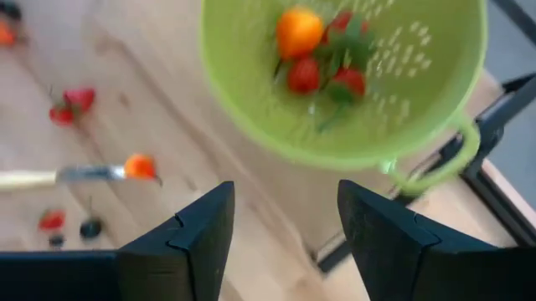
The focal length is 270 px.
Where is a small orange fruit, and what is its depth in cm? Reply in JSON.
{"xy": [300, 25], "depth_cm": 17.7}
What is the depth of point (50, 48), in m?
0.363
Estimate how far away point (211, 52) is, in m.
0.145
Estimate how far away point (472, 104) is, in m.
0.211
